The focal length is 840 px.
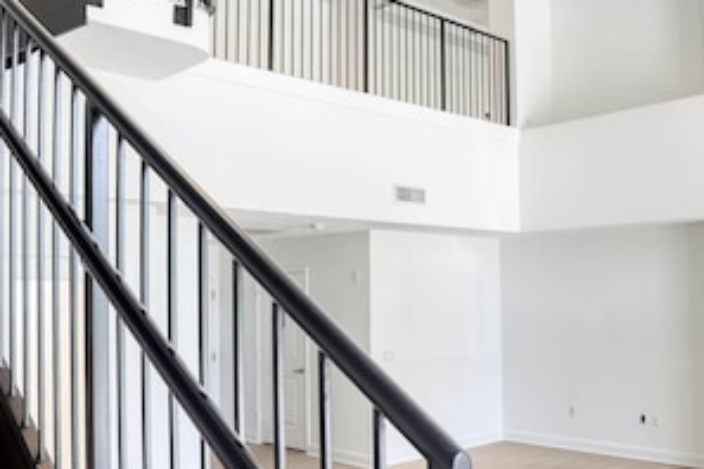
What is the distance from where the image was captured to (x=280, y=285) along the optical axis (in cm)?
149

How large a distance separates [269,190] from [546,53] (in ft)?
14.7

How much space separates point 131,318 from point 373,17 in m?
10.0

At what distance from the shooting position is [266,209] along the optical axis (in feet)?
22.9

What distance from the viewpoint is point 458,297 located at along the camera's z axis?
10.0 m

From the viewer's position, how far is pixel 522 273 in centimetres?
1015

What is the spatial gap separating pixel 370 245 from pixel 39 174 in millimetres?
7118

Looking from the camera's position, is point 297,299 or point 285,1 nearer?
point 297,299

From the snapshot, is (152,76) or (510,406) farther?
(510,406)

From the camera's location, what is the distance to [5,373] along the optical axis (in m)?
2.51

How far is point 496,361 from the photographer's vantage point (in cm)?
1034

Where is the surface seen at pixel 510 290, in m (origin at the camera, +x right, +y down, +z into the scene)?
(1.96, 0.67, 10.30)

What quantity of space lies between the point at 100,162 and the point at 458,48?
8997 mm

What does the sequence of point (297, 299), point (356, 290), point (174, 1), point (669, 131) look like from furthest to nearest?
point (356, 290), point (669, 131), point (174, 1), point (297, 299)

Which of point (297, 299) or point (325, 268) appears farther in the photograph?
point (325, 268)

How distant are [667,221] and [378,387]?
724 centimetres

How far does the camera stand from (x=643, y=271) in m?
8.93

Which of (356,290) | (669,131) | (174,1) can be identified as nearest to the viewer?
(174,1)

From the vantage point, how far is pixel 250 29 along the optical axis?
10.2 metres

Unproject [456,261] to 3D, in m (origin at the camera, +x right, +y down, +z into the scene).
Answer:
(1.26, 0.31, 10.05)

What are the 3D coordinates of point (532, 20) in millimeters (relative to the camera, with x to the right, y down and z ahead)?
(2129, -2531, 9673)

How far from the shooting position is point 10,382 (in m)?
2.50

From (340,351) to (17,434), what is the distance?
1.36 meters
